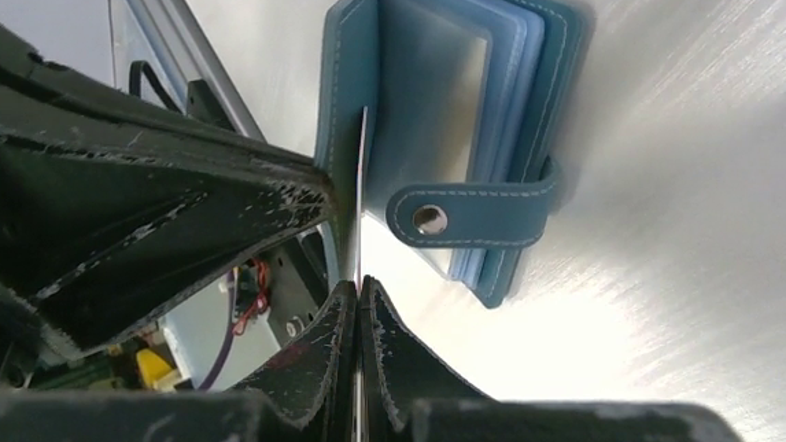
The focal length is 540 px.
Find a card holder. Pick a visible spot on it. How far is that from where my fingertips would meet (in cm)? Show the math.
Where the fingertips would meet: at (360, 290), depth ≈ 14.9 cm
Card holder: at (458, 61), depth ≈ 15.9 cm
Forward = object depth - fingertip depth = 15.9 - 14.9 = 1.0 cm
Right of the fingertips ≈ 2.9 cm
Down from the fingertips ≈ -6.6 cm
Straight-line distance = √(forward² + right² + down²) = √(1.0² + 2.9² + (-6.6)²) = 7.3 cm
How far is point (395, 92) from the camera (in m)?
0.18
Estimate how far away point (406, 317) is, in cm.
25.2
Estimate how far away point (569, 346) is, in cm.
17.4
